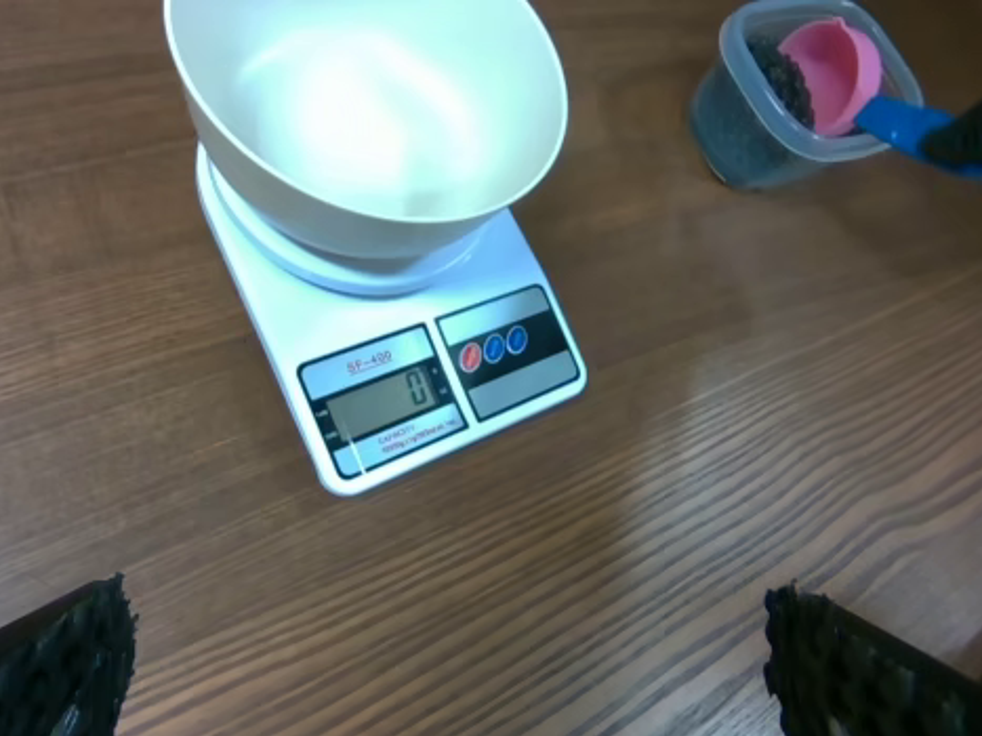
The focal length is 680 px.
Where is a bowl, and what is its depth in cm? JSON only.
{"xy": [381, 108], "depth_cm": 34.3}
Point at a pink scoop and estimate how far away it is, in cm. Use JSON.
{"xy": [829, 49], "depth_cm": 44.7}
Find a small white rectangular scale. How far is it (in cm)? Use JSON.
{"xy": [413, 371], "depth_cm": 32.4}
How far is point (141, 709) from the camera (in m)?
0.26
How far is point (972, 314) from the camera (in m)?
0.54
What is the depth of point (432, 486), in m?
0.33
